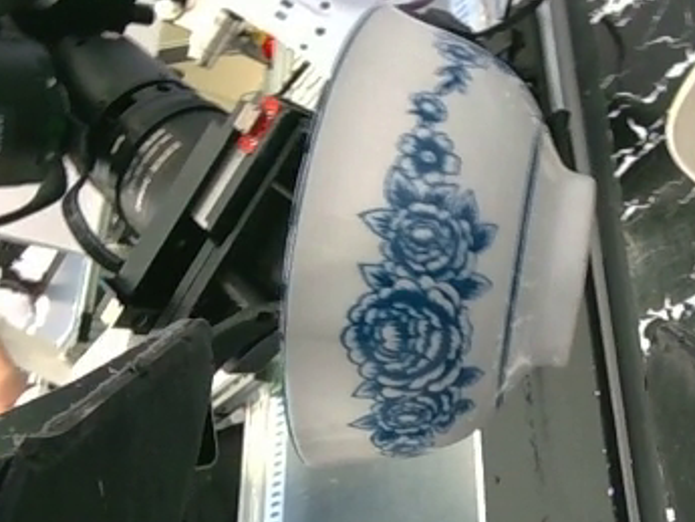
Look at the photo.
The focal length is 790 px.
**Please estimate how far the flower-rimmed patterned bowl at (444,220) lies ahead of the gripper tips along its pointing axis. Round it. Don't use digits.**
two centimetres

